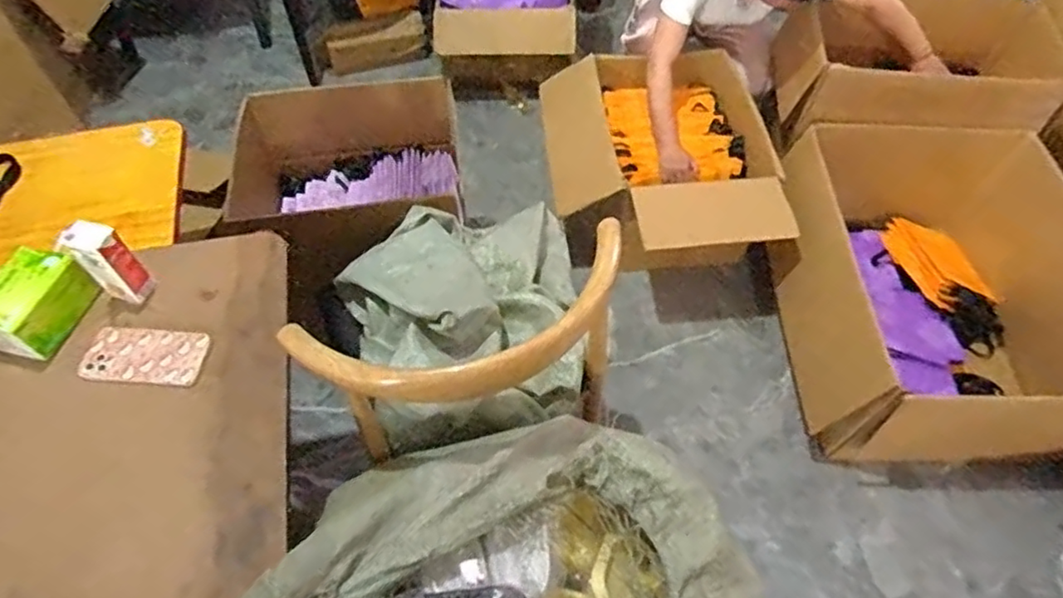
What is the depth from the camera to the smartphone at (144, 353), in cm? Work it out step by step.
Edges: (85, 352), (204, 360)
Real size across the line of sight ~ 16.8 cm
Size in pixels = sqrt((204 - 85)**2 + (360 - 352)**2) = 119 px
Focal length ~ 620 px
Distance from the camera = focal length * real size / size in pixels = 620 * 16.8 / 119 = 87.5 cm
